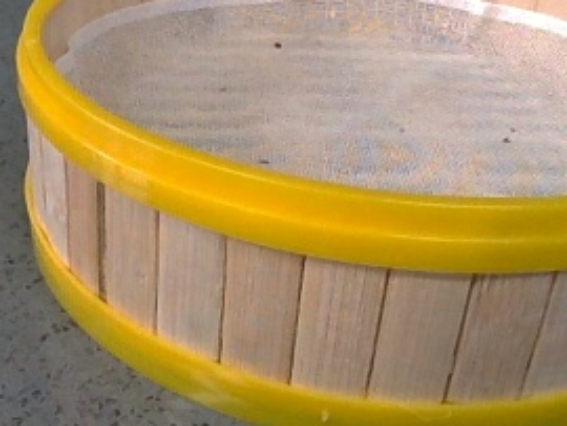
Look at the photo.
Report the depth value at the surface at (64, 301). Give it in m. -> Close to 0.230 meters.
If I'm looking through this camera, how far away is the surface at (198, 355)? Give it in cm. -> 20.2 centimeters or so.
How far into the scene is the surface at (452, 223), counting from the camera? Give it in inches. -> Depth: 6.8 inches.
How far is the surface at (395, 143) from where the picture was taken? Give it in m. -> Roughly 0.280 meters from the viewpoint.
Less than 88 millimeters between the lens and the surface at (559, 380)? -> No.
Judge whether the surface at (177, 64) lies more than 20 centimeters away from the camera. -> Yes.
